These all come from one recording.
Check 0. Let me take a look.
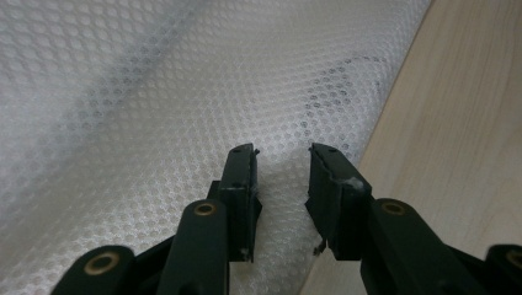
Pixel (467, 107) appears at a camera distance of 15.7 cm.
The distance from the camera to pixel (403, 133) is 15.1 cm.
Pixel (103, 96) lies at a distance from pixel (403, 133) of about 16.2 cm.
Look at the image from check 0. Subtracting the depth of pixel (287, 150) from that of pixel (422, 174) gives 2.9 cm.
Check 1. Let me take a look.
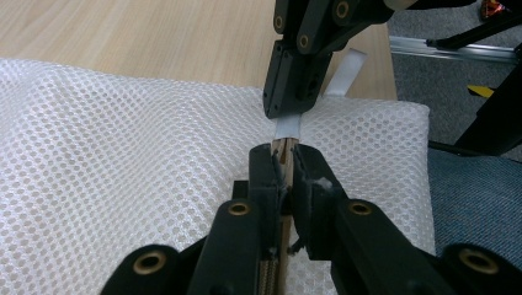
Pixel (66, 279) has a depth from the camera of 10.9 cm.
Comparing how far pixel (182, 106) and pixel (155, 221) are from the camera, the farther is pixel (182, 106).
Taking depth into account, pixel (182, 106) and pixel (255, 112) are 4.0 cm apart.
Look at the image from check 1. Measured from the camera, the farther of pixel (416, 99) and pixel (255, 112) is pixel (416, 99).
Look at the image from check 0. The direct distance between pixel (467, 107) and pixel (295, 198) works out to 12.8 cm.
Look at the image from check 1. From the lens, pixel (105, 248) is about 11.4 cm away.
